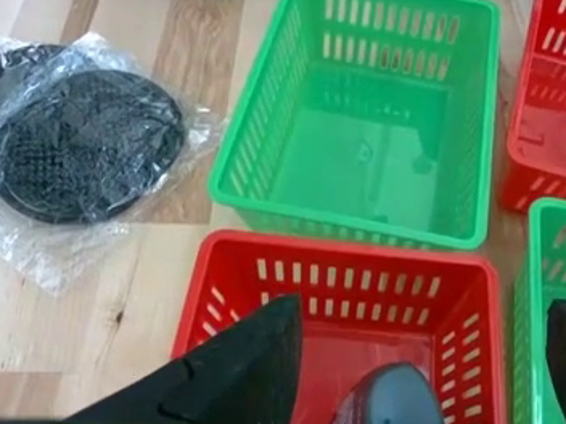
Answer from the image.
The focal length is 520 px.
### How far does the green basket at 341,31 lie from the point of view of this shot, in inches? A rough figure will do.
12 inches

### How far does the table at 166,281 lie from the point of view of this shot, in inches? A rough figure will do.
10 inches

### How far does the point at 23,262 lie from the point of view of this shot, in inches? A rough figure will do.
11 inches

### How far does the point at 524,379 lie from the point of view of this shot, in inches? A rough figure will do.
7 inches

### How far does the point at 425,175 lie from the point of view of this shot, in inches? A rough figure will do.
11 inches

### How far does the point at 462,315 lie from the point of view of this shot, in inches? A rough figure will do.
8 inches

